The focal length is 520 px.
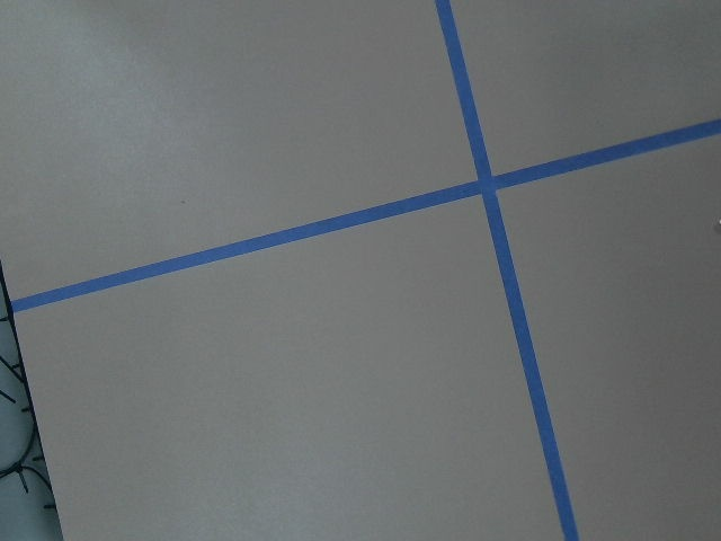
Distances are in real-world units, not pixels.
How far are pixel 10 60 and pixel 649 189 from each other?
0.495 m

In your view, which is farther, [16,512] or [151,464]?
[16,512]

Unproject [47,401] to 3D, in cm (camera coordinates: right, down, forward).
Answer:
(-25.3, 10.4, 42.2)

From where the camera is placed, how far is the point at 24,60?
41.9 cm

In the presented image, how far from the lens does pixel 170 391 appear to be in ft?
1.332

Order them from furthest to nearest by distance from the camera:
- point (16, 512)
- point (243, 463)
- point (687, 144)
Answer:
1. point (16, 512)
2. point (243, 463)
3. point (687, 144)

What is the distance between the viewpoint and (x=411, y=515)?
0.379 meters

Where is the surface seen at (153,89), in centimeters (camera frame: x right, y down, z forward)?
(-16.0, -14.2, 40.4)

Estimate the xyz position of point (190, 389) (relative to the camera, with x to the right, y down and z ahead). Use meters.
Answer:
(-0.131, 0.089, 0.404)

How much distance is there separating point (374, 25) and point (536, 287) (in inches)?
8.66

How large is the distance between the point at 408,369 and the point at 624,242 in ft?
0.562

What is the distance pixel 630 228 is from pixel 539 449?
0.164 m

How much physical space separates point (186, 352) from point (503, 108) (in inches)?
11.59

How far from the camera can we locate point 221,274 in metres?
0.398

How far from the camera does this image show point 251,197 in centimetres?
39.3

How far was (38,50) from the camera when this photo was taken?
41.7 cm

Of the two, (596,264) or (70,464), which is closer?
(596,264)

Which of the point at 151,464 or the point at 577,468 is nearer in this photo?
the point at 577,468

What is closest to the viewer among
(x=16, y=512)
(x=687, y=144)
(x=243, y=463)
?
(x=687, y=144)

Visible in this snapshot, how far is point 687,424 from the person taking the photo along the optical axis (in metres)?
0.349

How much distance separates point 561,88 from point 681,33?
0.274 feet

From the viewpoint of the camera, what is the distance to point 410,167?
0.375 metres

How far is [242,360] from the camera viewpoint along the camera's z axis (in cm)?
39.7
